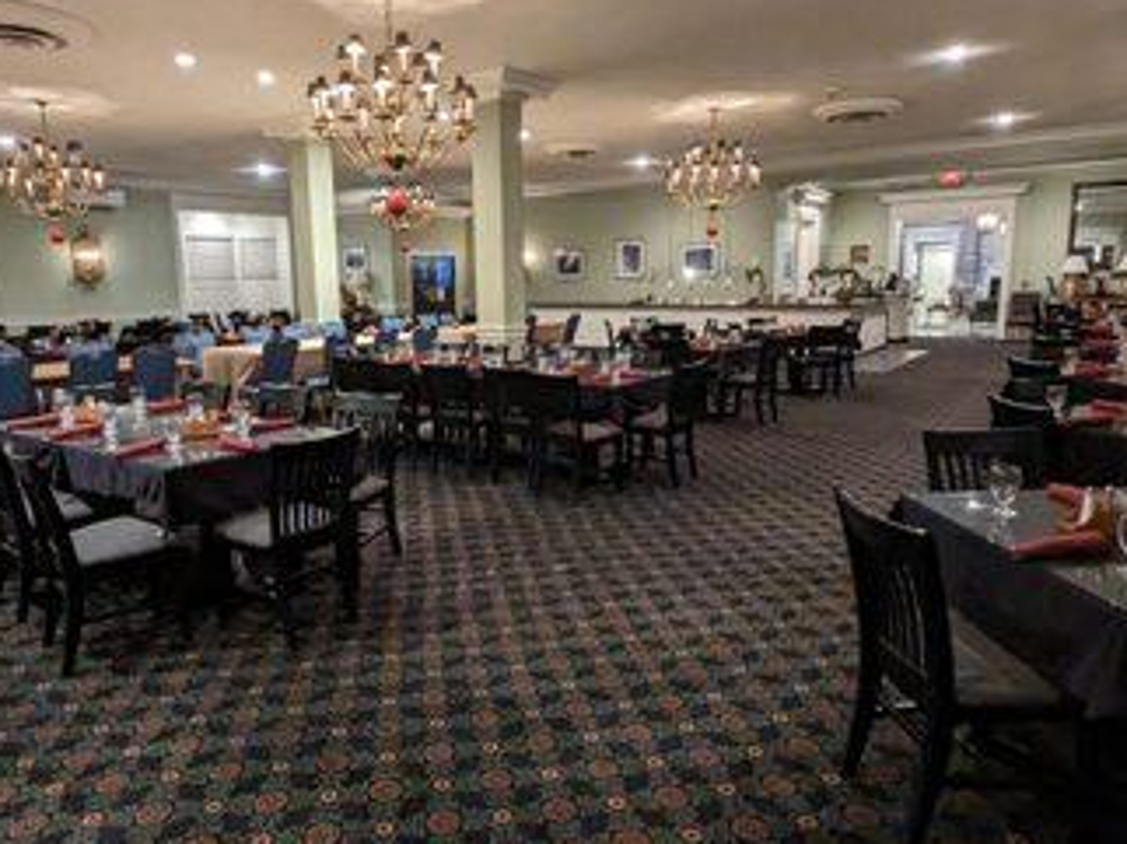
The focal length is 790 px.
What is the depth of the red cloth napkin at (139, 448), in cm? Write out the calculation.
Endpoints: (112, 454), (166, 444)
True size ≈ 25.9 cm
Size in the image = √((166 − 112)² + (454 − 444)²) = 55 px
Distance from the camera = focal length × true size / size in the image = 790 × 25.9 / 55 = 372.0 cm
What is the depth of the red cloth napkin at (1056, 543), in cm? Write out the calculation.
Endpoints: (1013, 545), (1112, 545)
True size ≈ 25.8 cm
Size in the image = 1112 − 1013 = 99 px
Distance from the camera = focal length × true size / size in the image = 790 × 25.8 / 99 = 205.9 cm
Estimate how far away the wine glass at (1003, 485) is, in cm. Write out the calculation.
Endpoints: (1006, 461), (996, 517)
True size ≈ 17.5 cm
Size in the image = √((1006 − 996)² + (517 − 461)²) = 57 px
Distance from the camera = focal length × true size / size in the image = 790 × 17.5 / 57 = 242.5 cm
